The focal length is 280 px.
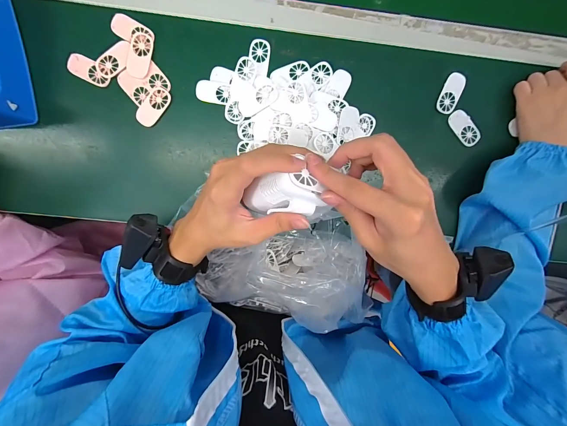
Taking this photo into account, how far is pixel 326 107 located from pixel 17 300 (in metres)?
0.521

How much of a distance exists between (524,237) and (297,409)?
1.250ft

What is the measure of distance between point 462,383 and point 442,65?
424 mm

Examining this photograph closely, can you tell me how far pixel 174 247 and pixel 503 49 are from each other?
53.3 centimetres

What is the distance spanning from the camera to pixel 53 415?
0.218 m

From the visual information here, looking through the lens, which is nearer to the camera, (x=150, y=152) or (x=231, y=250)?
(x=150, y=152)

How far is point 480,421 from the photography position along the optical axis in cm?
25.4

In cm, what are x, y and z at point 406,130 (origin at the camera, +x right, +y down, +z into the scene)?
(18.9, -12.7, 43.5)

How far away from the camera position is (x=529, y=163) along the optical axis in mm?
395

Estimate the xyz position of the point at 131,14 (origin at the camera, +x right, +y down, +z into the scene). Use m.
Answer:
(-0.209, -0.272, 0.388)

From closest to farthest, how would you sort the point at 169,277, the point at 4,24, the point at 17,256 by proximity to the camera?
the point at 169,277, the point at 4,24, the point at 17,256

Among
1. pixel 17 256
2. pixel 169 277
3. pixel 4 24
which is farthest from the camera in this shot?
pixel 17 256

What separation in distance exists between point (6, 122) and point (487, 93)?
0.673m

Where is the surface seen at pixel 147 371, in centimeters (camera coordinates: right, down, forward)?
(-11.7, 13.6, 24.3)

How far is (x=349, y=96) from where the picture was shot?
0.415 metres

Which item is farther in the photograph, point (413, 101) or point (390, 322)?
point (413, 101)

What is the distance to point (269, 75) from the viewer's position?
0.404 metres

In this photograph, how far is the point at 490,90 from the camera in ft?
1.387

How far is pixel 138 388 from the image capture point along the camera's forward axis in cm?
22.9

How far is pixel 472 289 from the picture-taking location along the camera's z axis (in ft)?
0.923

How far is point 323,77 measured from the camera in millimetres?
409

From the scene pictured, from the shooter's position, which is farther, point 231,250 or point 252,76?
point 231,250

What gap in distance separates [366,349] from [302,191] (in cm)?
20.1
